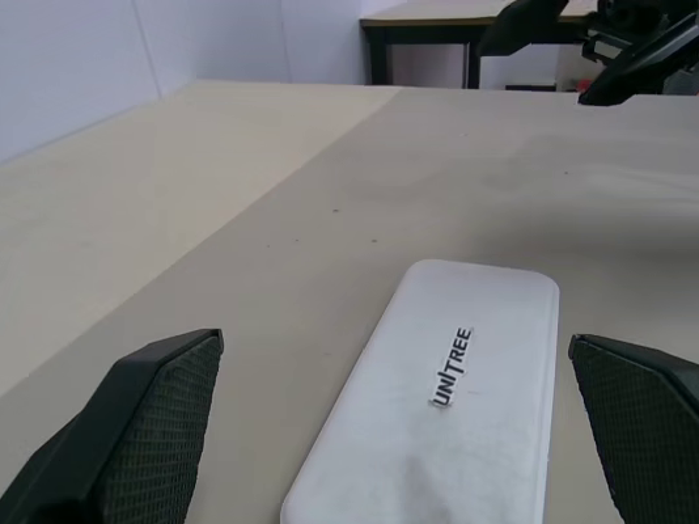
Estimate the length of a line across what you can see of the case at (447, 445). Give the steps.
Physical span ≈ 8.1 cm
Edges: (319, 434), (547, 454)
Span in pixels = √((547 - 319)² + (454 - 434)²) = 229 px
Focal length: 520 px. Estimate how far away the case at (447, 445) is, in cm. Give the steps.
Depth = focal length · physical span / span in pixels = 520 · 8.1 / 229 = 18.4 cm
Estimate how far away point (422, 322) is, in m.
0.246
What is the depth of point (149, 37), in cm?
76.9
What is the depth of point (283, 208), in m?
0.429
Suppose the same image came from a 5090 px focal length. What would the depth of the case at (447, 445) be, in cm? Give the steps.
Depth = focal length · physical span / span in pixels = 5090 · 8.1 / 229 = 180.0 cm
